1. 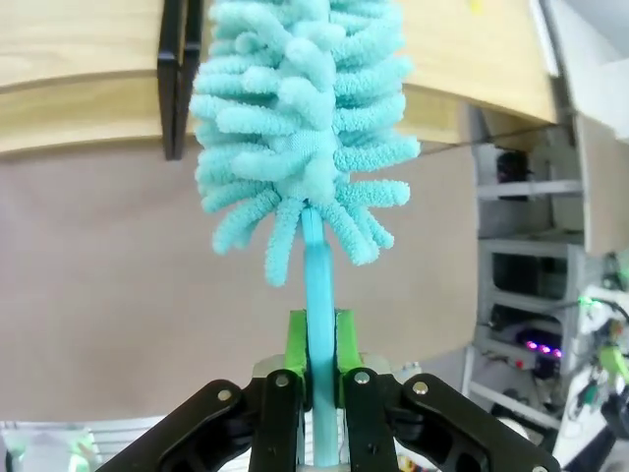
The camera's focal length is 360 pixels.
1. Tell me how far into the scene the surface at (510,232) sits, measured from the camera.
Its depth is about 2123 millimetres.
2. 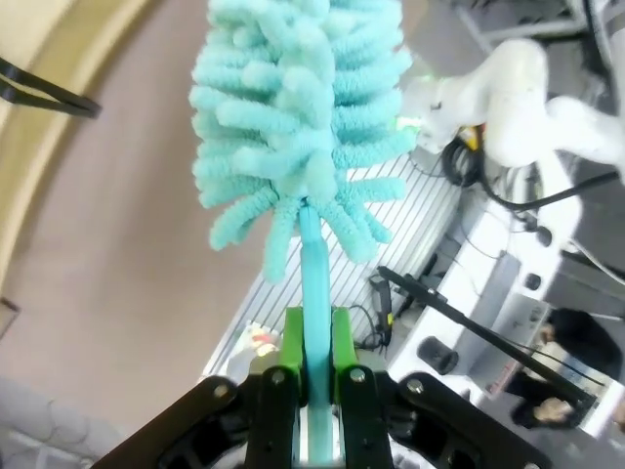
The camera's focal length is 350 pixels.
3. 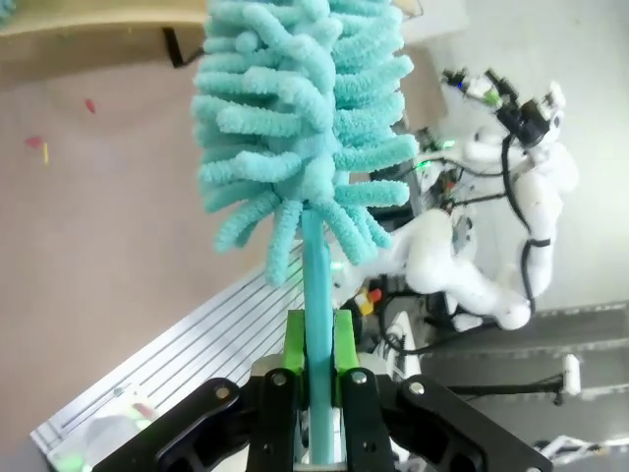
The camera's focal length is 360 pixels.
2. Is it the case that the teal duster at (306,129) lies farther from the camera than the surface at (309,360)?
No.
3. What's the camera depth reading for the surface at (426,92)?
Estimated at 2260 millimetres.
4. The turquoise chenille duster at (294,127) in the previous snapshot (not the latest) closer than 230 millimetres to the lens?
Yes.
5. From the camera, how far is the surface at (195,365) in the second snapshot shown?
The depth is 684 millimetres.
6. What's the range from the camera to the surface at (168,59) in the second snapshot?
Roughly 512 millimetres from the viewpoint.
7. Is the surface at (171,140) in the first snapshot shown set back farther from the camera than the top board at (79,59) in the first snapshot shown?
Yes.
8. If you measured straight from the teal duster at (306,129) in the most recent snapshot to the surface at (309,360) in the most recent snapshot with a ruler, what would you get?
About 80 millimetres.
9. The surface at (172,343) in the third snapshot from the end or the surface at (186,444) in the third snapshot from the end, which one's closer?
Pretty sure it's the surface at (186,444) in the third snapshot from the end.
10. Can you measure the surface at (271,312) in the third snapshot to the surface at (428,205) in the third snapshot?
Best guess: 1470 millimetres.
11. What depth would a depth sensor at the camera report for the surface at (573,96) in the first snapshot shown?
1130 millimetres or so.
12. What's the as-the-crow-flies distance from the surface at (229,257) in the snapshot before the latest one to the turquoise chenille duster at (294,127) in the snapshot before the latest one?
It comes to 575 millimetres.
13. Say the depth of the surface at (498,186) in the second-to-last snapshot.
I'd say 954 millimetres.
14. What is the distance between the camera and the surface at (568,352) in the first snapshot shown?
Maybe 1301 millimetres.
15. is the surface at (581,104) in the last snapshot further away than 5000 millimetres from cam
No.
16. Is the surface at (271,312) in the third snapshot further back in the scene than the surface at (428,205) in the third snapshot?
No.
